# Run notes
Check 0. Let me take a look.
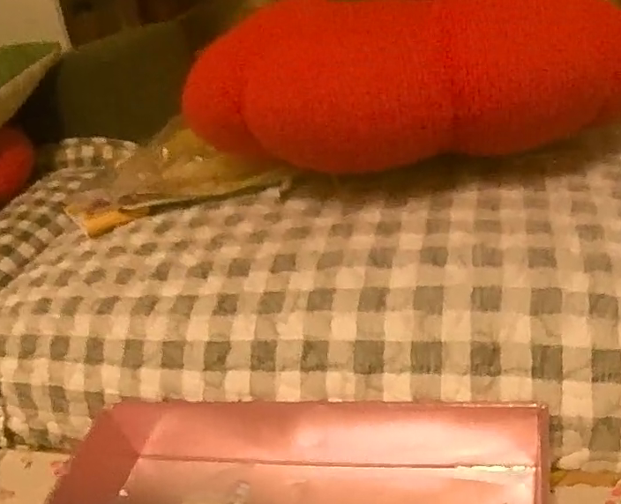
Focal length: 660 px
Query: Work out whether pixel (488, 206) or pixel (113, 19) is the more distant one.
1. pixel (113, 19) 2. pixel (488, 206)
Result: 1
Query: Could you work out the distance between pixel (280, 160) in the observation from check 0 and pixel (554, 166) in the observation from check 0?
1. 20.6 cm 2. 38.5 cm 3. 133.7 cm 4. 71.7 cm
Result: 1
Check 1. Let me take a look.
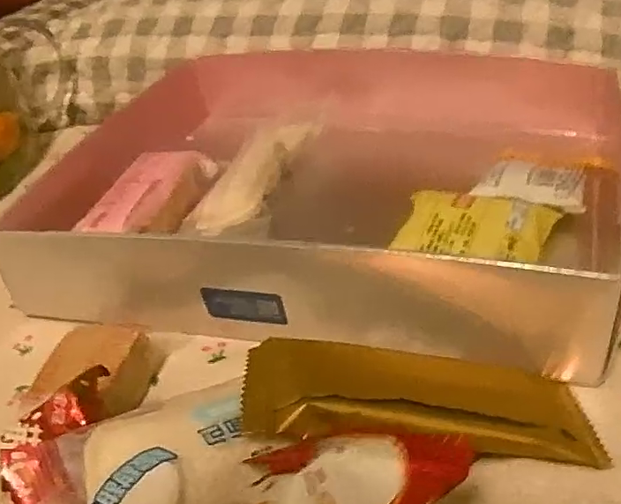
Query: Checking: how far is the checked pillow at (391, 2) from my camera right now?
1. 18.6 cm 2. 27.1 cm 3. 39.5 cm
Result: 3
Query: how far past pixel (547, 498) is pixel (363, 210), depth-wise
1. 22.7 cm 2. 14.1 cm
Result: 2
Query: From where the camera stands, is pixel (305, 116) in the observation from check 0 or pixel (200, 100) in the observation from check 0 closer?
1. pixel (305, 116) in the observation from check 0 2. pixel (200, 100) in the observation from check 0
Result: 1
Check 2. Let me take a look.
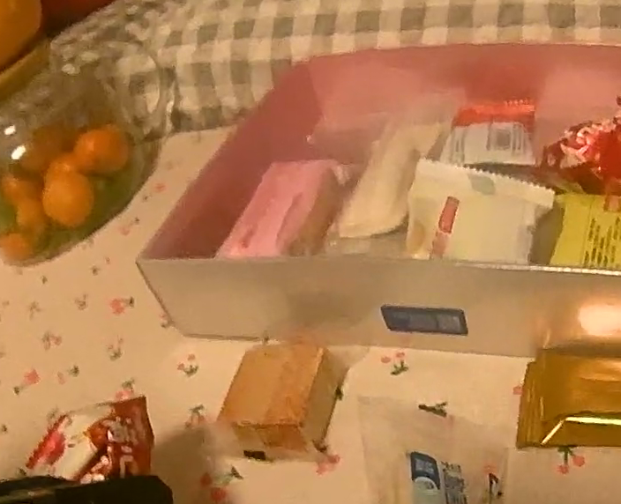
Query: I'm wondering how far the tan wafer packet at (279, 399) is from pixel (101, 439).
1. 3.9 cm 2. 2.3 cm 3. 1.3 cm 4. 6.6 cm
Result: 4
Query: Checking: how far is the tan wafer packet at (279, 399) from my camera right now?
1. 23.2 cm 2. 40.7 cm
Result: 1
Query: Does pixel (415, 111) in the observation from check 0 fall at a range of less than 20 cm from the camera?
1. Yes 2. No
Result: 2
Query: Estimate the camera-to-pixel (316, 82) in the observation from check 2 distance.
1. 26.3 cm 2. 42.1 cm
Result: 2
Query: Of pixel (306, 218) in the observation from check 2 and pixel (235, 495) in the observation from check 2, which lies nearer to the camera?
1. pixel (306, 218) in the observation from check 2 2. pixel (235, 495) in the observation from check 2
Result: 2
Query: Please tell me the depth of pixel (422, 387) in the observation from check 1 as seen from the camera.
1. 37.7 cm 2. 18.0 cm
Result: 2
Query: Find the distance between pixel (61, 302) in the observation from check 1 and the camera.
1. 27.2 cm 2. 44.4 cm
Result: 1
